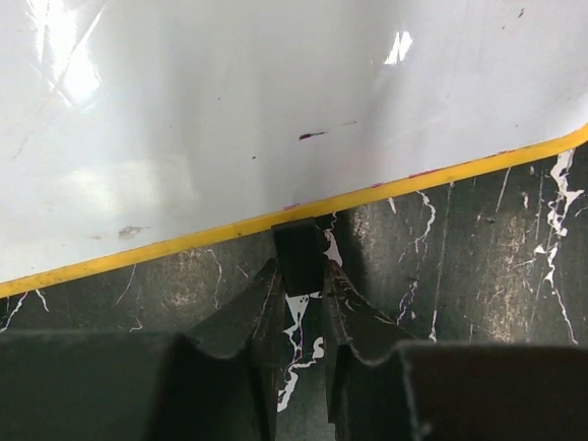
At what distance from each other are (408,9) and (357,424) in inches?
5.34

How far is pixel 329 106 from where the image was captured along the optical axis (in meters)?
0.14

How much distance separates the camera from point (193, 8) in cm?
13.9

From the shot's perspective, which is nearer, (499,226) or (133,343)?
(133,343)

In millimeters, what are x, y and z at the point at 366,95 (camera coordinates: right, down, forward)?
(26, -46, 143)

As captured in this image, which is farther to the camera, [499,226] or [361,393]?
[499,226]

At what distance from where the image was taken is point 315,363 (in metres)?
0.15

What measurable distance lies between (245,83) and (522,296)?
0.435ft

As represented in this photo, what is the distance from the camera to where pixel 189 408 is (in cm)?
4.5

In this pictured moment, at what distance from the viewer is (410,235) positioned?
0.15 meters

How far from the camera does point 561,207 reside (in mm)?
147

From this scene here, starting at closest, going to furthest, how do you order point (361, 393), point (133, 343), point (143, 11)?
1. point (133, 343)
2. point (361, 393)
3. point (143, 11)

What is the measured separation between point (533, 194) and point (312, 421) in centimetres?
12.4

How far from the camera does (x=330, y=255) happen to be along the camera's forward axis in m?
0.15

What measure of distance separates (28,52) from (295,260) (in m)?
0.12

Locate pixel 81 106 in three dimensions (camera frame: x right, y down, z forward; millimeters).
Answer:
(-78, -42, 146)

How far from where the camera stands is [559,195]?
14.7cm

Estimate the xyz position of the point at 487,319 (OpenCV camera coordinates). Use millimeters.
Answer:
(76, 39, 151)

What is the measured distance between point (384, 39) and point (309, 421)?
0.15m

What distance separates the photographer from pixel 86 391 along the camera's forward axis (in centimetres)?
3.1

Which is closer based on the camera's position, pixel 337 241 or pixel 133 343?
pixel 133 343

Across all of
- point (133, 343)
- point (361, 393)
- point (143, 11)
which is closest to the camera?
point (133, 343)

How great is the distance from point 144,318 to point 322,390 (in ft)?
0.25
